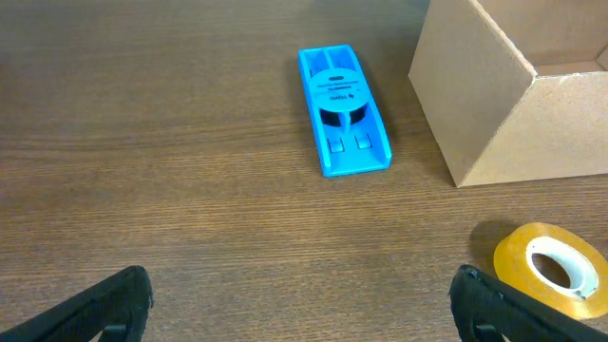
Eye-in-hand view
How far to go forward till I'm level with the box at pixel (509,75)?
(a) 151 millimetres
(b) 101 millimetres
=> (b)
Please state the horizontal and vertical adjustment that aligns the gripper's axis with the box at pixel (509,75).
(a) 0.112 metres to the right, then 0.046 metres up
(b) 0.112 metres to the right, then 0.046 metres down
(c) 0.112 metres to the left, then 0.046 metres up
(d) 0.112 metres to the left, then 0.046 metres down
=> (a)
